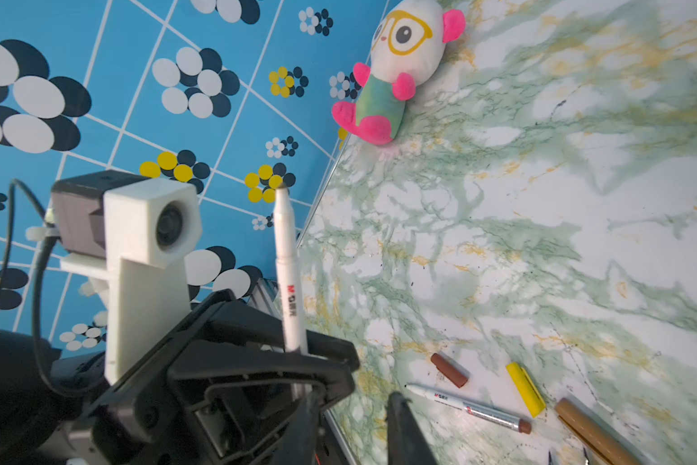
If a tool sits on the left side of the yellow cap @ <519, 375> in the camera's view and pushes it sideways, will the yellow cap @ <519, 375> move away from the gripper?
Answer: yes
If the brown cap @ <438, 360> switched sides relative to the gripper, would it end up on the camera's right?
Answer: no
